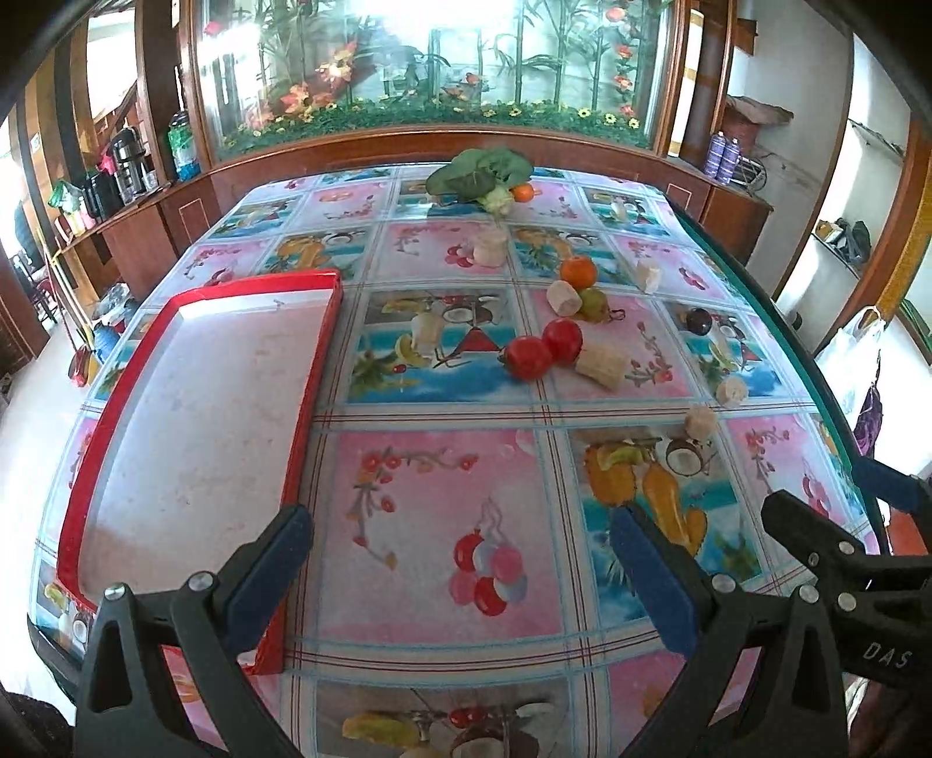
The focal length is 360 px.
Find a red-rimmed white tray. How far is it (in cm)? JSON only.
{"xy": [198, 443], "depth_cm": 20.2}
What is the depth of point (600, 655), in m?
0.136
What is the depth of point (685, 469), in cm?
20.4
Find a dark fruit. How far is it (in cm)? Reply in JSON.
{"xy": [697, 319], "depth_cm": 28.1}
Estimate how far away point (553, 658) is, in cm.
13.7
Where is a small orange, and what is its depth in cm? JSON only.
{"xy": [577, 269], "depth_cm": 29.7}
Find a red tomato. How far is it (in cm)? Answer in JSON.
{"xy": [561, 335], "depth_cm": 23.9}
